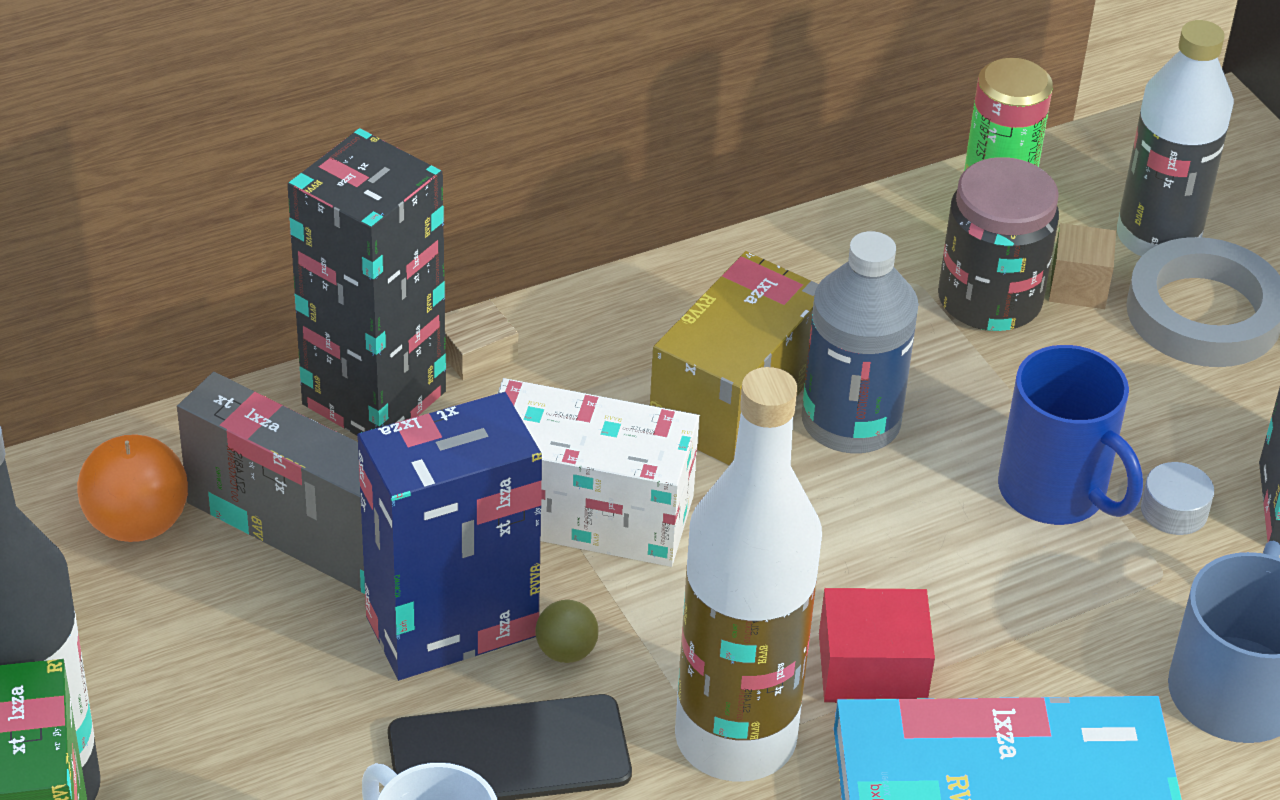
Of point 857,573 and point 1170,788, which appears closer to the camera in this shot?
point 1170,788

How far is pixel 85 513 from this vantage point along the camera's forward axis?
183.1 cm

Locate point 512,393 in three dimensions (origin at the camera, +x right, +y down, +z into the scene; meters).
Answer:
(-0.083, -0.004, 1.854)

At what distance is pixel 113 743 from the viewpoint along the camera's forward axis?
5.700 feet

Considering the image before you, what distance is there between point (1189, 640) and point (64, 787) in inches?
27.17

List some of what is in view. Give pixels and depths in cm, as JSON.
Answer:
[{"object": "cube", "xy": [1082, 266], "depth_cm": 202.5}, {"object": "box", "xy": [274, 476], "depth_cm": 180.4}]

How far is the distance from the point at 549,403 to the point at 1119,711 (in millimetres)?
414

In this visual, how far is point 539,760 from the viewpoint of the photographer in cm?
173.0

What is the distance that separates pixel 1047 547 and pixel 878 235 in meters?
0.24

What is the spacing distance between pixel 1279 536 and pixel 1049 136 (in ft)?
1.44

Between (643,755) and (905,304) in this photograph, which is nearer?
(643,755)

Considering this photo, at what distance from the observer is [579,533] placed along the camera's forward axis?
1.85m

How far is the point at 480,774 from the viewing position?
172.0 cm

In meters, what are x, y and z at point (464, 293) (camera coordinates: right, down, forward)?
(-0.143, -0.087, 2.323)

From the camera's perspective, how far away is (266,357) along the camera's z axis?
226.7 centimetres

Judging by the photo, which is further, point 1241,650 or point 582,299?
point 582,299

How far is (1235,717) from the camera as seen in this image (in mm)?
1755

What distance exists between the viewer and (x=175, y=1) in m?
1.99
